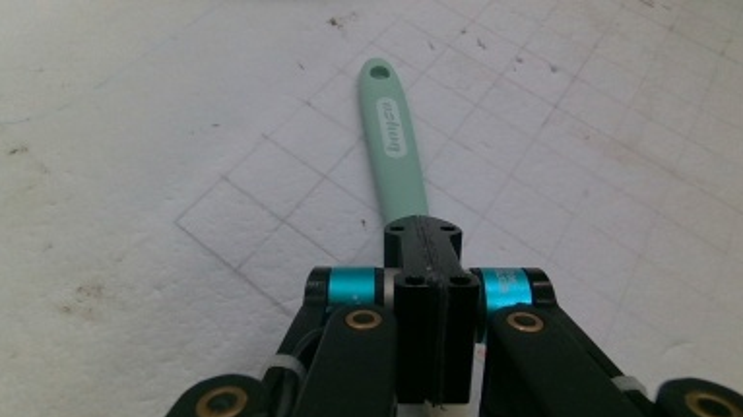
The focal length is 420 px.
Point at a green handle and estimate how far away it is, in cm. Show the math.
Position in the image: (385, 111)
Edge pixels: (368, 143), (412, 134)
Span in the image = √((412 − 368)² + (143 − 134)²) = 45 px
True span ≈ 1.4 cm
Distance from the camera = focal length × true span / span in the image = 420 × 1.4 / 45 = 13.1 cm
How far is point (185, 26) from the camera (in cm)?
15.5
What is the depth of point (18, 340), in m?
0.103
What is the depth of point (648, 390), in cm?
11.2
